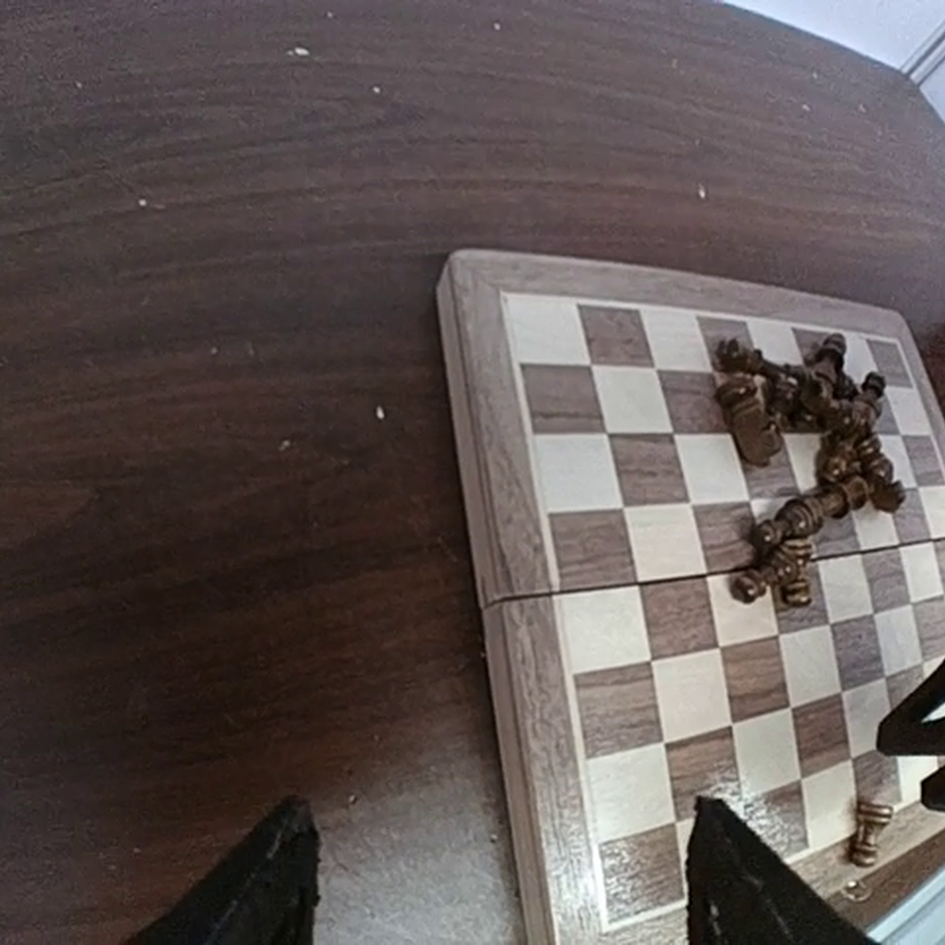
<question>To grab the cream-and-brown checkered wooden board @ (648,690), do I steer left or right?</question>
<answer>right</answer>
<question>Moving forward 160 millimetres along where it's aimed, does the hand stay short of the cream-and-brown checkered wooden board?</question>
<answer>no</answer>
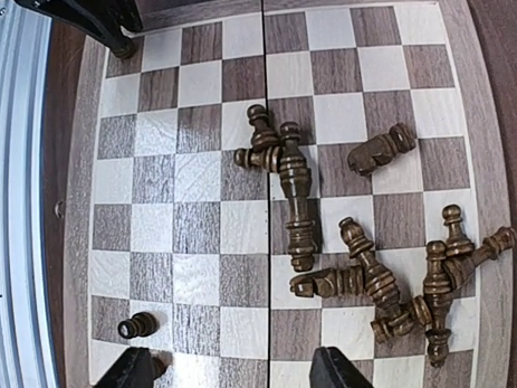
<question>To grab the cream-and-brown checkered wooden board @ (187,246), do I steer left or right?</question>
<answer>left</answer>
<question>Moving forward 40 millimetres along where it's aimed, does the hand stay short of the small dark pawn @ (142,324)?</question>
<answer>yes</answer>
